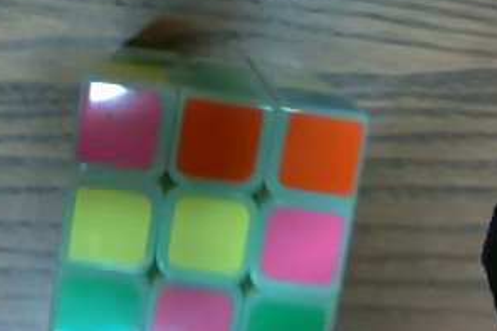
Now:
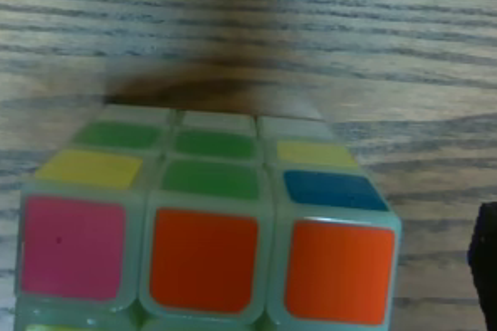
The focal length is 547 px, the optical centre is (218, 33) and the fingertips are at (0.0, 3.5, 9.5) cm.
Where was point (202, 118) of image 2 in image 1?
[206, 58]
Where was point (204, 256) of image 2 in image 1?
[220, 137]
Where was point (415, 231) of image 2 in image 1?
[376, 166]
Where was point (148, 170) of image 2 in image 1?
[176, 75]
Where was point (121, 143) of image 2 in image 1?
[148, 64]
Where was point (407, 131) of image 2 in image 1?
[372, 83]
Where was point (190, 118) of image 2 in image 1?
[196, 57]
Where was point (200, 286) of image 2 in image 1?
[216, 161]
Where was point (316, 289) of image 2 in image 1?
[303, 166]
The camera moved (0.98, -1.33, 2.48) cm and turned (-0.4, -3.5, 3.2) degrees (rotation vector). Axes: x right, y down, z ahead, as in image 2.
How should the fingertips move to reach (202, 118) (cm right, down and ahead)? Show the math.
Match in image 1: (206, 58)
Lens distortion: small
Without the rotation = (206, 58) rotated by (0.4, 3.5, -3.2) degrees = (241, 54)
Disparity in y = 54 − 118 = -64 px
Pixels from centre = 54 − 33 = 21 px
Depth = (focal length × move down − pixels from centre × move ahead) / disparity = (547 × (-1.33) − 21 × 2.48) / (-64) = (-727.51 − 52.08) / (-64) = -779.59 / (-64) = 12.2 cm
Right of the camera = (x − centre x) × depth / focal length = (202 − 218) × 12.2 / 547 = -0.4 cm
Down from the camera = (y − centre y) × depth / focal length = (118 − 33) × 12.2 / 547 = 1.9 cm
Offset = (right, down, depth) − fingertips = (-0.4, 1.9, 12.2) − (0.0, 3.5, 9.5) = (-0.4, -1.6, 2.7) cm
Between the fingers? no
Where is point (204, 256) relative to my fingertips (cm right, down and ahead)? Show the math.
Match in image 1: (220, 137)
Lens distortion: small
Without the rotation = (220, 137) rotated by (0.4, 3.5, -3.2) degrees = (259, 132)
Disparity in y = 132 − 256 = -124 px
Pixels from centre = 132 − 33 = 99 px
Depth = (focal length × move down − pixels from centre × move ahead) / disparity = (547 × (-1.33) − 99 × 2.48) / (-124) = (-727.51 − 245.52) / (-124) = -973.03 / (-124) = 7.8 cm
Right of the camera = (x − centre x) × depth / focal length = (204 − 218) × 7.8 / 547 = -0.2 cm
Down from the camera = (y − centre y) × depth / focal length = (256 − 33) × 7.8 / 547 = 3.2 cm
Offset = (right, down, depth) − fingertips = (-0.2, 3.2, 7.8) − (0.0, 3.5, 9.5) = (-0.2, -0.3, -1.7) cm
Between the fingers? yes
